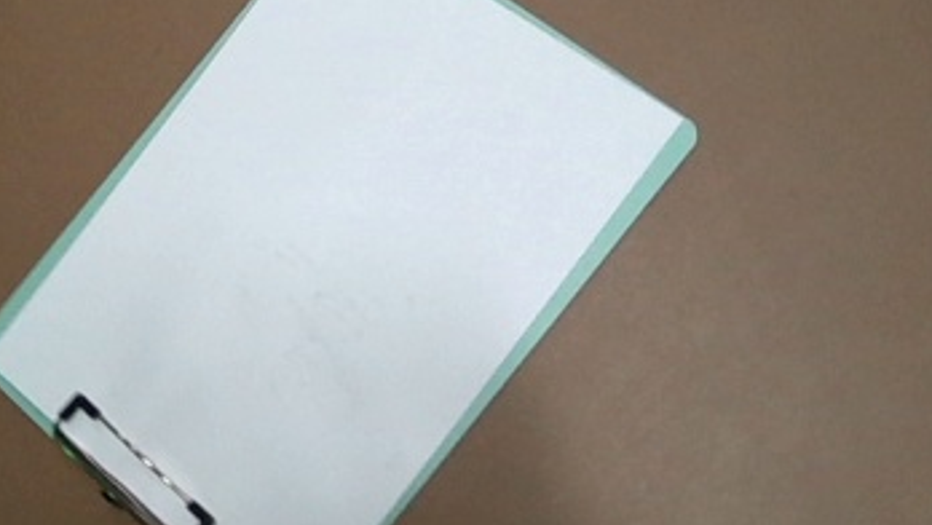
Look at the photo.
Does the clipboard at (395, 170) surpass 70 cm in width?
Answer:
nope
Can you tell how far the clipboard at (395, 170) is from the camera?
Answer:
Close to 50.3 cm.
